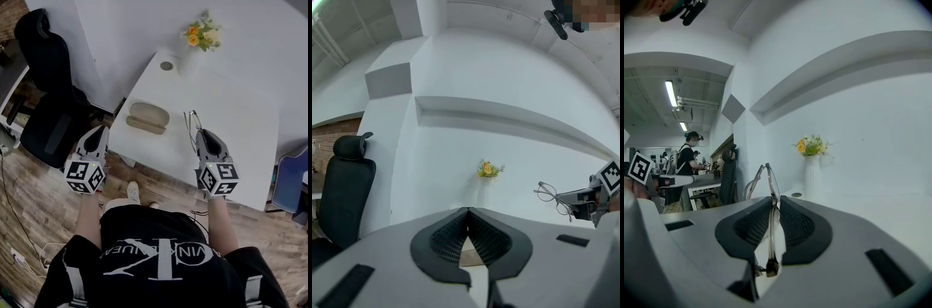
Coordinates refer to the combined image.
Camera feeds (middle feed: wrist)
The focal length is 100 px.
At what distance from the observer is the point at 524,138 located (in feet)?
2.523

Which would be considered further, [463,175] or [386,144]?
[463,175]

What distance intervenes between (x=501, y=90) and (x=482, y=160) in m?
0.547

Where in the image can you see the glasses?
(552, 194)

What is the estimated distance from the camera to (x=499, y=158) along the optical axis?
2.346ft

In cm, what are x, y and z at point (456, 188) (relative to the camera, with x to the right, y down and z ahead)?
(-6.3, 23.7, 64.9)

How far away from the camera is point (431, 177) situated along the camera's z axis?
65.2 cm

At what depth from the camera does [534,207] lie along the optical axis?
65.5cm

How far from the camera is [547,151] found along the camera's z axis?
76.5cm

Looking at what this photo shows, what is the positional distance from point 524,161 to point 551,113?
488 mm

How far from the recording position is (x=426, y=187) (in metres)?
0.635

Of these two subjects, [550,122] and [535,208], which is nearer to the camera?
[535,208]

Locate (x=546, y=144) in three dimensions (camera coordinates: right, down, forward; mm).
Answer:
(749, -91, 778)

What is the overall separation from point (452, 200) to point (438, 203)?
0.308 ft

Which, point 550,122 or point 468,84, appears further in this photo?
point 550,122

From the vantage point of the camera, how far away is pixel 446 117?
29.60 inches

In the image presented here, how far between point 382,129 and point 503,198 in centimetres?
93.3

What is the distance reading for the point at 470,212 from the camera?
99mm
